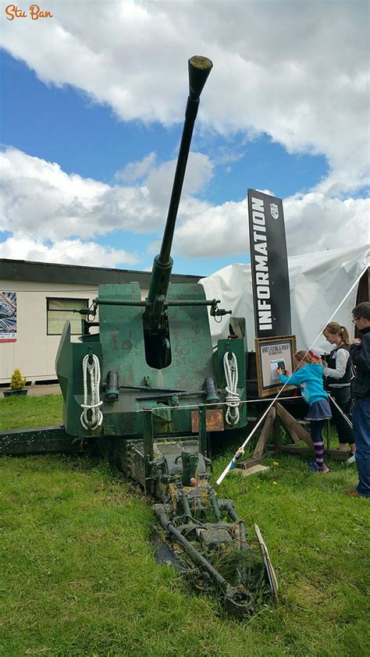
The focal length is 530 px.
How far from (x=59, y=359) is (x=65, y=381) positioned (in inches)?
15.2

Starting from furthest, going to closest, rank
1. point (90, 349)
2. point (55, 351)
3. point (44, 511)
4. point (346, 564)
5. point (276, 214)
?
point (55, 351), point (276, 214), point (90, 349), point (44, 511), point (346, 564)

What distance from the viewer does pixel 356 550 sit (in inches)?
145

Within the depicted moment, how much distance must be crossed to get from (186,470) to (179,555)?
766 millimetres

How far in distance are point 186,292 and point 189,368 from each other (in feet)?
3.36

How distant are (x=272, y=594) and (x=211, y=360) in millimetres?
3329

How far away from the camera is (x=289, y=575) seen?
10.8 ft

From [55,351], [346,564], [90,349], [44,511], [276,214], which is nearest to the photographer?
[346,564]

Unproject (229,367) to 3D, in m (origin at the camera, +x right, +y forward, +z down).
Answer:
(0.48, 5.72, 0.42)

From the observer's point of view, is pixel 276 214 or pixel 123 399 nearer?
pixel 123 399

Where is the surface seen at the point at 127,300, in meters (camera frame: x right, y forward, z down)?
(-0.63, 5.88, -0.31)

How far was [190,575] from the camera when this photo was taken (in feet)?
10.2

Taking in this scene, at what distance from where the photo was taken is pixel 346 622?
2832 millimetres

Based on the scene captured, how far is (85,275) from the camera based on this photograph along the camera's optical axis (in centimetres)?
1638

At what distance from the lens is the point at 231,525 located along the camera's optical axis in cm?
332

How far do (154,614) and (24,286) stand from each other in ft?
44.1

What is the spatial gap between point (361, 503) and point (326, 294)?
16.3 ft

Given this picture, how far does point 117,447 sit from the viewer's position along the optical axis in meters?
5.57

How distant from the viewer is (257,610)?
2.83 metres

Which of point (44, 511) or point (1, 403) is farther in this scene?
point (1, 403)

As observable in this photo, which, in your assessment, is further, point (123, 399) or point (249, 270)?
point (249, 270)

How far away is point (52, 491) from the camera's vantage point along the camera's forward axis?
5.00m

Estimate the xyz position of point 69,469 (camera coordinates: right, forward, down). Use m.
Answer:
(-1.27, 5.80, 1.54)
